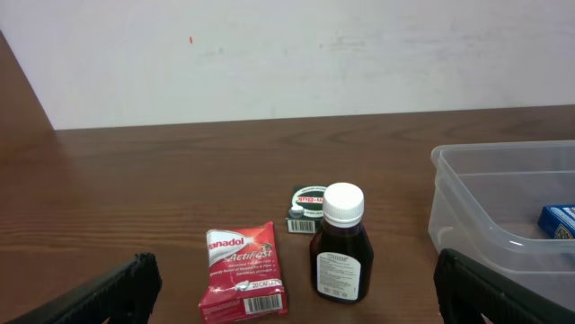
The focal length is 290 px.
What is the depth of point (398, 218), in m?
0.346
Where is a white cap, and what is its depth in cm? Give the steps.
Pixel: (342, 194)
Edge pixels: (343, 183), (343, 227)
Size in the image = 227 − 183 = 44 px
Real size ≈ 3.3 cm
Depth = focal length × real size ÷ size in the image = 290 × 3.3 ÷ 44 = 21.8 cm
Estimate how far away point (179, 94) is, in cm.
59.8
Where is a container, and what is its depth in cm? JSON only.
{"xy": [499, 180], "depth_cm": 30.0}
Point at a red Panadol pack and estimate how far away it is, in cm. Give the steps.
Pixel: (244, 295)
Edge pixels: (209, 277), (279, 268)
Size in the image = √((279 − 209)² + (277 − 268)²) = 71 px
Real size ≈ 5.9 cm
Depth = focal length × real size ÷ size in the image = 290 × 5.9 ÷ 71 = 24.1 cm
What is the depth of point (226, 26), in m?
0.530
